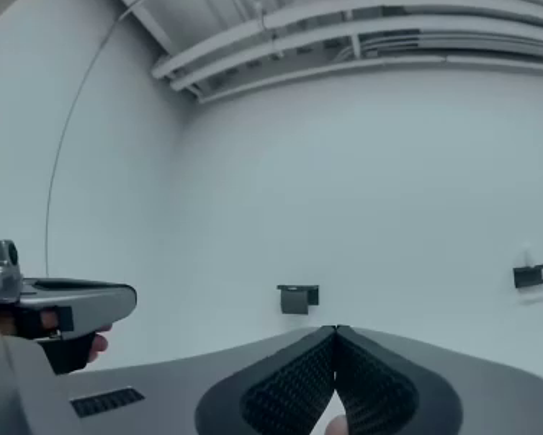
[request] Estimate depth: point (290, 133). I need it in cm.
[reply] 132.8 cm
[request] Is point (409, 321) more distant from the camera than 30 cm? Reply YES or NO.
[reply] YES
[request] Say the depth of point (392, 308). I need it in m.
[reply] 0.808 m
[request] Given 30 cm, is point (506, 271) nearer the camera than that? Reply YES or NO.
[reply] NO
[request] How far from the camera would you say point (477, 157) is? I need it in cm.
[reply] 77.7 cm
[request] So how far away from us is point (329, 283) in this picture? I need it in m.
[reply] 0.973 m
